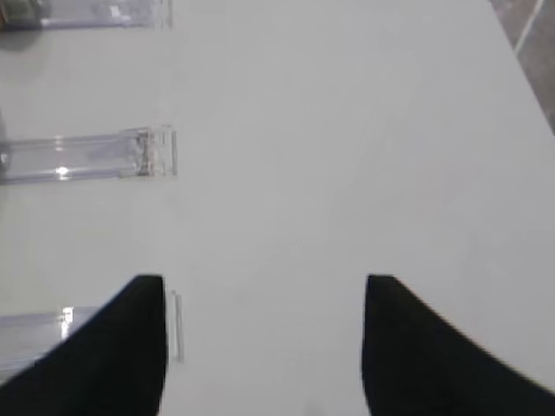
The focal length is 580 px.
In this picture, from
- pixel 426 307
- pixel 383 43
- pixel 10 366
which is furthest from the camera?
pixel 383 43

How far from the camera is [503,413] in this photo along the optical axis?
0.071 metres

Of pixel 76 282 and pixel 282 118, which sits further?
pixel 282 118

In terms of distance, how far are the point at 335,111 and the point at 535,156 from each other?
0.470 feet

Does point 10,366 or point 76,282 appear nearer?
point 10,366

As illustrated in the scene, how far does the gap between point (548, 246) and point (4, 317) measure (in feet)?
1.081

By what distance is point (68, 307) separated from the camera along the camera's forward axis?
0.331 metres

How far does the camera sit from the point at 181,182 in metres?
0.384

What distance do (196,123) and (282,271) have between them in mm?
131

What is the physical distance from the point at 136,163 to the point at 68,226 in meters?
0.062

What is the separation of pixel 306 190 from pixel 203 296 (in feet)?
0.327

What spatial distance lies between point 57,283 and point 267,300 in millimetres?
123

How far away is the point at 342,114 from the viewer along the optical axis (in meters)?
0.426

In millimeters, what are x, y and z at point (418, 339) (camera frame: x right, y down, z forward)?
(22, 20, 91)

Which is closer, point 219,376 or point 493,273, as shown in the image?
point 219,376

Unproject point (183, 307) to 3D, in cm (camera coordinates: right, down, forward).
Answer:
(-5.4, 5.7, 33.6)

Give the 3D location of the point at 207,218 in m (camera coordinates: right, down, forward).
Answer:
(-0.045, 0.006, 0.369)

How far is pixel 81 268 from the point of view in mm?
345

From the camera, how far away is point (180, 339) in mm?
325

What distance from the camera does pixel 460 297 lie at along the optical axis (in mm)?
350

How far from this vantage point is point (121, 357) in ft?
0.293

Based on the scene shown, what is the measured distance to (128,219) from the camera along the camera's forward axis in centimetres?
36.5

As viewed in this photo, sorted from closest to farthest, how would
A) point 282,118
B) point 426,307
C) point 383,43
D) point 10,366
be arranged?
point 426,307 < point 10,366 < point 282,118 < point 383,43
